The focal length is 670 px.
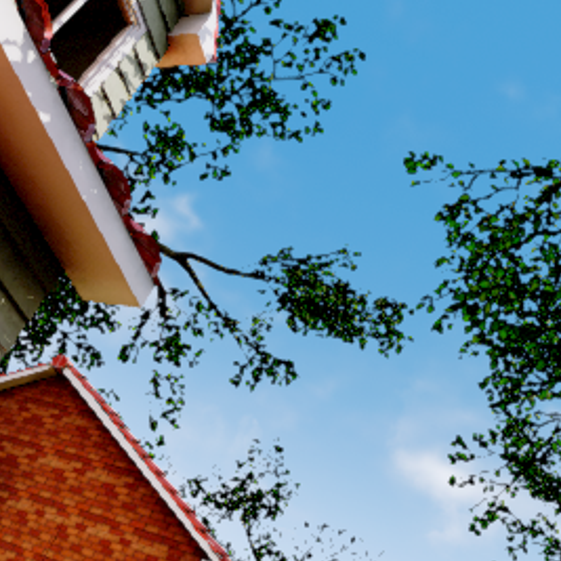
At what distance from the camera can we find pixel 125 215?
4.08m

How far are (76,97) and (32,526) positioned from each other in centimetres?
1080

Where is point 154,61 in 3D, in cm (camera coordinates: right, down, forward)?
(-101, -168, 511)

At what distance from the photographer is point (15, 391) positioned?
48.1 ft

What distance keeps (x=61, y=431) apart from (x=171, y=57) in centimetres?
1034

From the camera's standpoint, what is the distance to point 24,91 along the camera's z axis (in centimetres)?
323

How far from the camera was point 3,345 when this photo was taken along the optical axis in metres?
3.87

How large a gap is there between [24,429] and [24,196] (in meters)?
11.4

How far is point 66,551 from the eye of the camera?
11713 millimetres

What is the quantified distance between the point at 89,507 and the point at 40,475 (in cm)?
144

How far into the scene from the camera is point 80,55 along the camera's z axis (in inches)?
210

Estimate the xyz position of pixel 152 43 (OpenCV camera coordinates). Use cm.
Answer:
(-101, -181, 506)

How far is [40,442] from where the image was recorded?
13528mm

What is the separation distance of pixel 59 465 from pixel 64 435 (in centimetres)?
69

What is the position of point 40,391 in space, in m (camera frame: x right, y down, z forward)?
(-5.47, 2.51, 14.51)

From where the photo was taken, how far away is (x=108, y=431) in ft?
43.9

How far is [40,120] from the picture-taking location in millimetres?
3349
